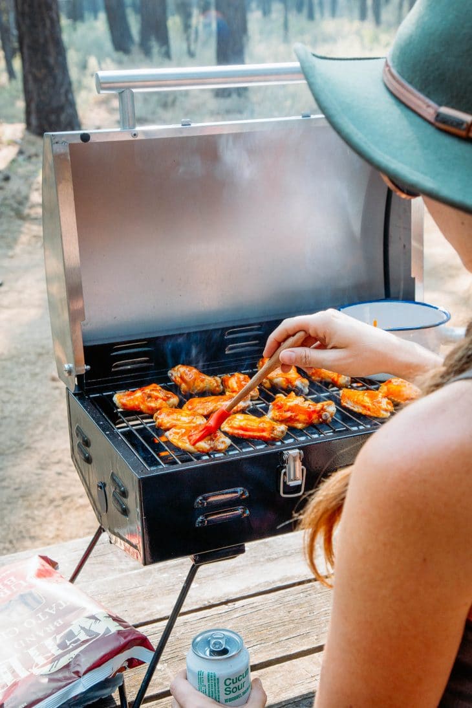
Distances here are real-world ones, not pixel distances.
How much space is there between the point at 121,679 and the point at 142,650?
83 mm

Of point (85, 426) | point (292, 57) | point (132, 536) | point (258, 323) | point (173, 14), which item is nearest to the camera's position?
point (132, 536)

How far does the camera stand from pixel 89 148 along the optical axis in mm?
2355

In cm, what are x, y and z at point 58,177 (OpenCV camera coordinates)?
(-51, -51, 208)

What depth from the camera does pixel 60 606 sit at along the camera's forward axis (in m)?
1.88

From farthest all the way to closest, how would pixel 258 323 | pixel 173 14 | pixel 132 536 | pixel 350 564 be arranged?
pixel 173 14 > pixel 258 323 > pixel 132 536 > pixel 350 564

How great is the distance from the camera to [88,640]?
5.72 feet

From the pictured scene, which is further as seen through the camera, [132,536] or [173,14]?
[173,14]

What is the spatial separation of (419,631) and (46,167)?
5.71ft

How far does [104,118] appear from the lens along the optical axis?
13.8 m

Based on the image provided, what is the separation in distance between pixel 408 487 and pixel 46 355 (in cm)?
601

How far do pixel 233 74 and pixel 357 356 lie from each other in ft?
3.25

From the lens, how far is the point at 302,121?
241cm

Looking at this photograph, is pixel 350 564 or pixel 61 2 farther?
pixel 61 2

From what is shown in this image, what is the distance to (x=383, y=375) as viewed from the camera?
2.44 meters

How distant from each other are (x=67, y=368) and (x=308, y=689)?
1182 millimetres

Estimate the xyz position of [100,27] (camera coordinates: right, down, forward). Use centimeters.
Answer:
(-440, -1060, 2347)

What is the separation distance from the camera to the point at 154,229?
101 inches

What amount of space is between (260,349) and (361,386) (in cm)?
40

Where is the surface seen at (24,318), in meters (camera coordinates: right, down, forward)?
(-2.11, -0.35, 7.20)

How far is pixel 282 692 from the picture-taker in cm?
202

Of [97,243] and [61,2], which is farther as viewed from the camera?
[61,2]

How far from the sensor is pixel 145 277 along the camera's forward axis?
8.50 ft
